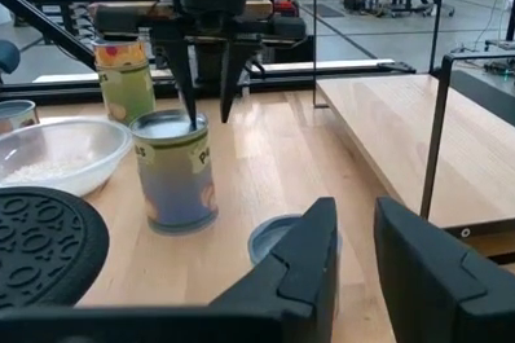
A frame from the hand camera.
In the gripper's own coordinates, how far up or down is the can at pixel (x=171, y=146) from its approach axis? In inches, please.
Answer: Down by 2.6 in.
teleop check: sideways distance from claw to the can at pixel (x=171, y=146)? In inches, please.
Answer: Left by 5.3 in.
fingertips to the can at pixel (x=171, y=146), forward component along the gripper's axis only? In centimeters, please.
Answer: Around 23.8 cm.
